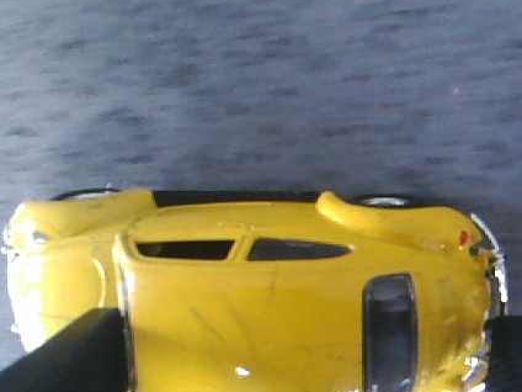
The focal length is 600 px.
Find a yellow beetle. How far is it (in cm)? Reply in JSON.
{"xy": [288, 314], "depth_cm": 10.2}
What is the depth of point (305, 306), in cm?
10.2
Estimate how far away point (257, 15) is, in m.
0.136
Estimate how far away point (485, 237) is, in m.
0.120
